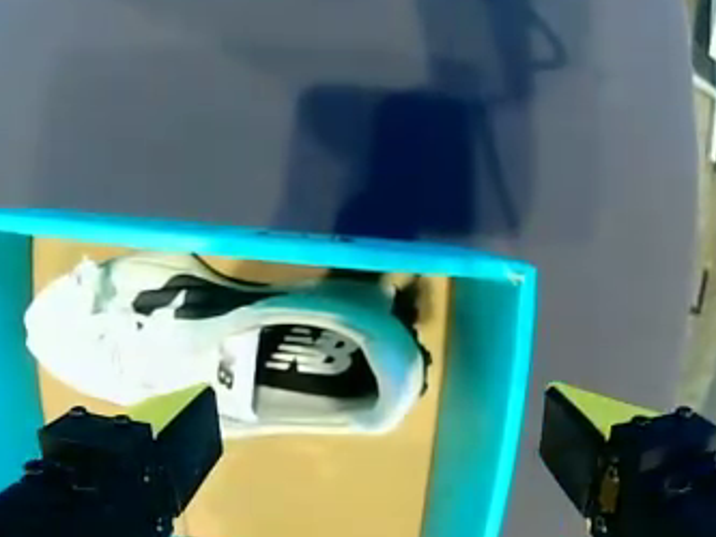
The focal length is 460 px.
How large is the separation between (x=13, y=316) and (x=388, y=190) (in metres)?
0.334

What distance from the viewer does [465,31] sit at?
31.8 centimetres

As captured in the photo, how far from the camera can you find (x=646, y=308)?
34.1 centimetres

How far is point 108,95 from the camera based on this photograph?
0.320 metres

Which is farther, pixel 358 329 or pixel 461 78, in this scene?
pixel 461 78

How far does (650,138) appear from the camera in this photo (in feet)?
1.071

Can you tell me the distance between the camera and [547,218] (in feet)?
1.090

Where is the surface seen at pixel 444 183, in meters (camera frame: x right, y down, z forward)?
(0.064, -0.063, 0.329)

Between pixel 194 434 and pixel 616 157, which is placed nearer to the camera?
pixel 194 434

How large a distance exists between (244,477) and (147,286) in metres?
0.181

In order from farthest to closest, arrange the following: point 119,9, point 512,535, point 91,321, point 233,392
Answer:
1. point 512,535
2. point 119,9
3. point 91,321
4. point 233,392

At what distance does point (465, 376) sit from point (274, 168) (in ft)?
0.654

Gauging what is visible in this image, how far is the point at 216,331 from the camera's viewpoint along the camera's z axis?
23.7 cm

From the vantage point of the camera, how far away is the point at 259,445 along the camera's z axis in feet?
1.121

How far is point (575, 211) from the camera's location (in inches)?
13.07

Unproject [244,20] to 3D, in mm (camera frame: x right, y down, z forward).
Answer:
(-94, -194, 315)

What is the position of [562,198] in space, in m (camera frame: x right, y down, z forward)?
(0.161, -0.053, 0.331)

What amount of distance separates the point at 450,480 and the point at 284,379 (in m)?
0.134

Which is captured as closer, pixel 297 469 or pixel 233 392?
pixel 233 392

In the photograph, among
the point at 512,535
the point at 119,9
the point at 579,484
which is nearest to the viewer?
the point at 579,484

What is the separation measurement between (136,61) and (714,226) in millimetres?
1514

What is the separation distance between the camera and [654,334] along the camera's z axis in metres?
0.343

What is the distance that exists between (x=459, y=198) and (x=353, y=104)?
10.6 centimetres
